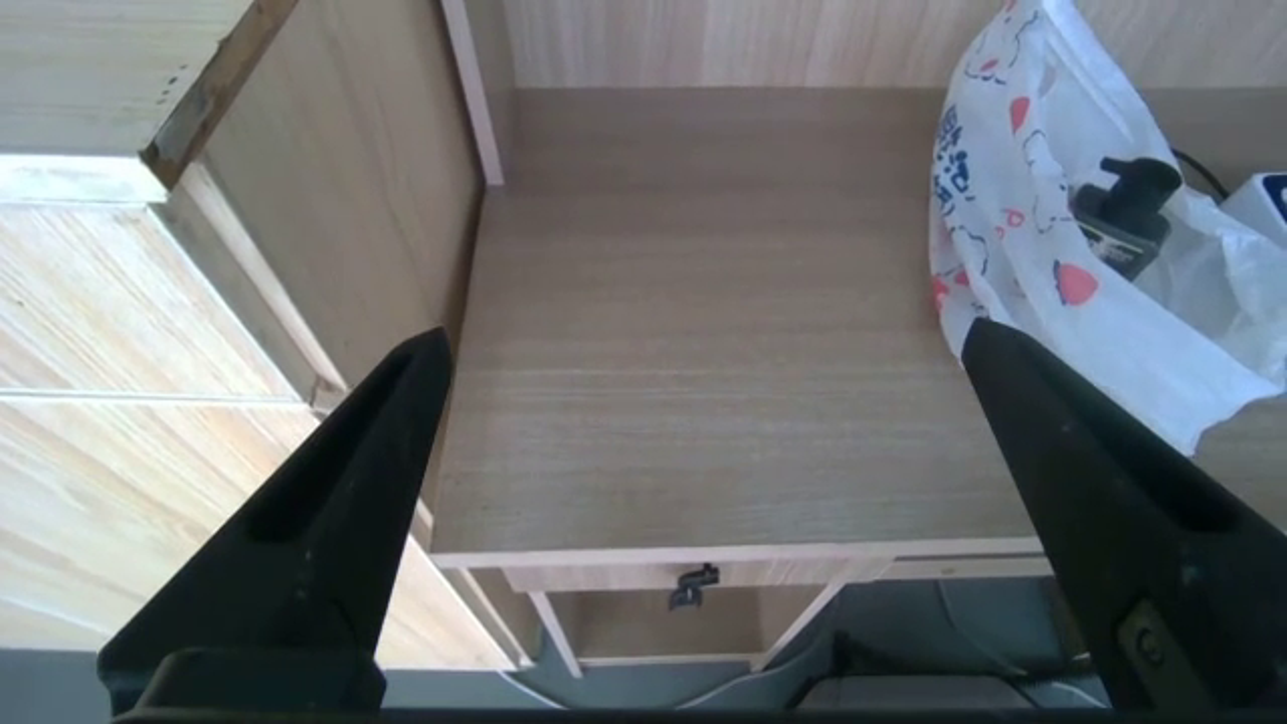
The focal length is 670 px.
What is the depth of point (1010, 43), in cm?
46.3
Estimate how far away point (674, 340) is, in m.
0.48
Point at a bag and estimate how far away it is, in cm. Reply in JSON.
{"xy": [1064, 240], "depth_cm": 38.8}
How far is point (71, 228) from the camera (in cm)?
22.5
